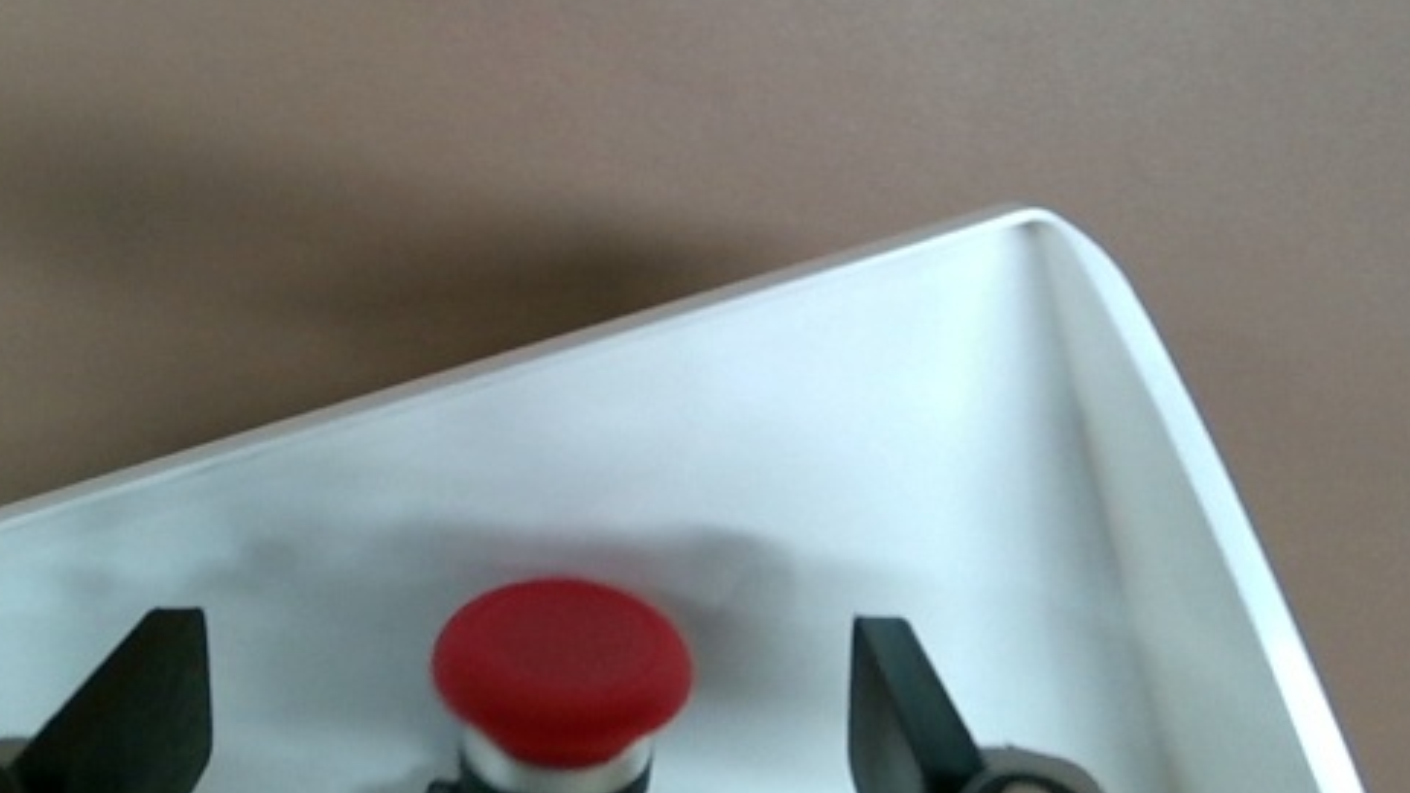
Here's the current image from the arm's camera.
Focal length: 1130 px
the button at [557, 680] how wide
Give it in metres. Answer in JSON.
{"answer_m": 0.040}
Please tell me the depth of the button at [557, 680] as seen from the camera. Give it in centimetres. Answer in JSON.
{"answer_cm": 16.9}
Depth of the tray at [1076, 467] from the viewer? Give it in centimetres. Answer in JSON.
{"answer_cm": 18.6}
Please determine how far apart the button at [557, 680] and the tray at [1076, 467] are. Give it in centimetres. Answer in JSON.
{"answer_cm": 9.1}
